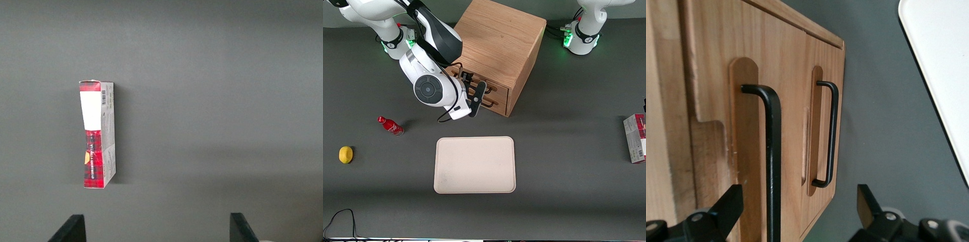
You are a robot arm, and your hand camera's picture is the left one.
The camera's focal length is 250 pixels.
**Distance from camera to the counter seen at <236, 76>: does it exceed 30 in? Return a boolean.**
False

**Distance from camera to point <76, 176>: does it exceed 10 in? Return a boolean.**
True

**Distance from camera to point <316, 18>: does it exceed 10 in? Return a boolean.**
True

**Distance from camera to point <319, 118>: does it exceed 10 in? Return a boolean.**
True

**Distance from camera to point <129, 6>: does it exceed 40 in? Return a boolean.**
False

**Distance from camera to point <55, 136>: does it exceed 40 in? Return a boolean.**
False

